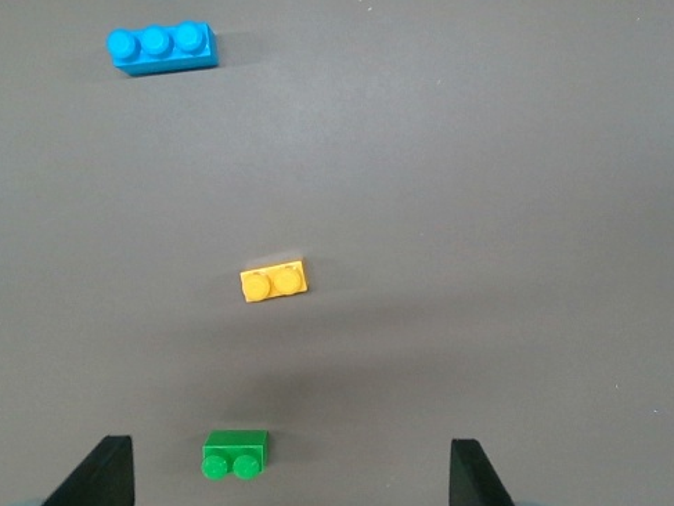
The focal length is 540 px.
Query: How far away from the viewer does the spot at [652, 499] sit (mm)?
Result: about 616 mm
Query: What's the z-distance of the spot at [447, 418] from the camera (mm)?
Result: about 598 mm
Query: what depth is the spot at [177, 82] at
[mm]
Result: about 545 mm
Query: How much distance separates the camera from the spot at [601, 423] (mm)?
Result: about 602 mm
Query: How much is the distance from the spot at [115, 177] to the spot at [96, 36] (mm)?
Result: about 144 mm
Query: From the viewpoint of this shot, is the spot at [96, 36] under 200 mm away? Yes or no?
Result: no
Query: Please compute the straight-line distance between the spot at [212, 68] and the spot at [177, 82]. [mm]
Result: about 38 mm
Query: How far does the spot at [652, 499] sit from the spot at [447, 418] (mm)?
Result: about 258 mm
